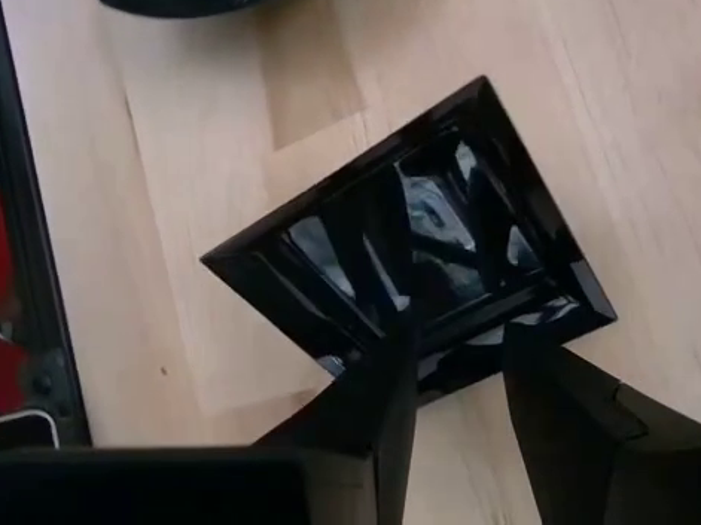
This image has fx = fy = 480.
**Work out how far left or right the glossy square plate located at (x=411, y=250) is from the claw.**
left 0.5 in

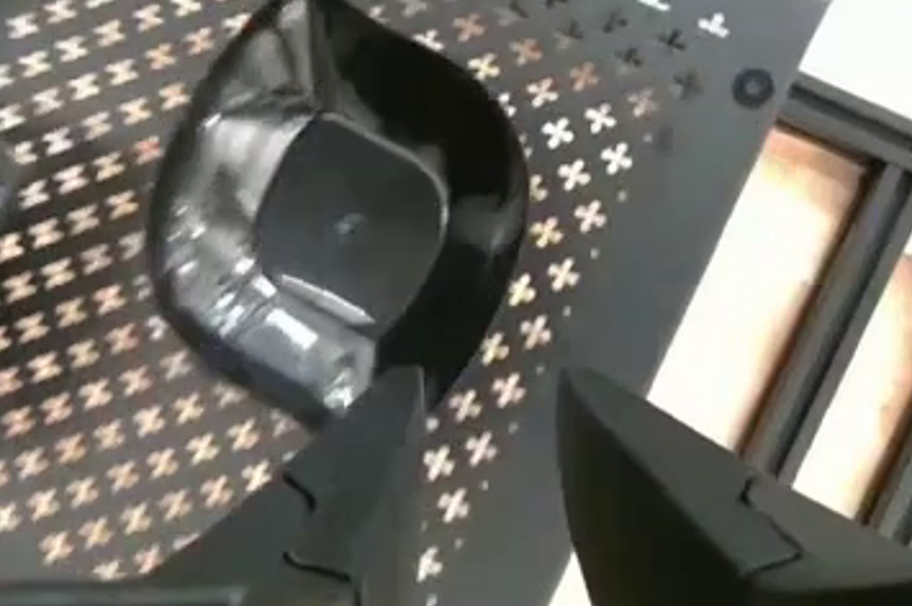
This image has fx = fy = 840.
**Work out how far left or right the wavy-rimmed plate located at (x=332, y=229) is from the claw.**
left 1.3 in

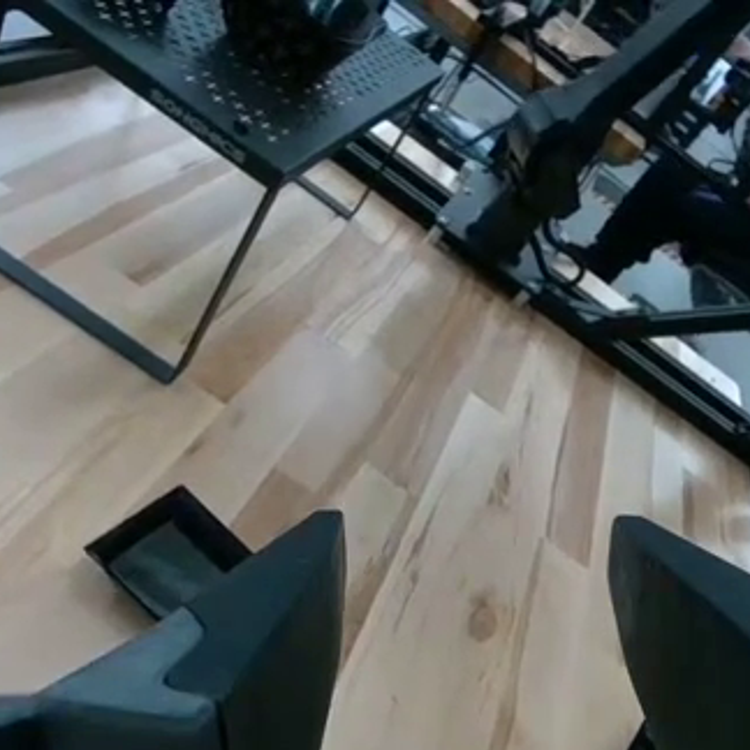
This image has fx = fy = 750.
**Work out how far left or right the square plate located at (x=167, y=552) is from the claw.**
left 5.2 in

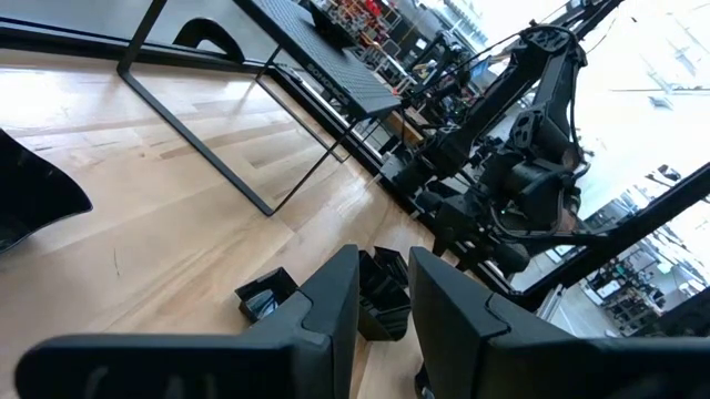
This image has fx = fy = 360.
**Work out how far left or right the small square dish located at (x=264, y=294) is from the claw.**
left 3.5 in

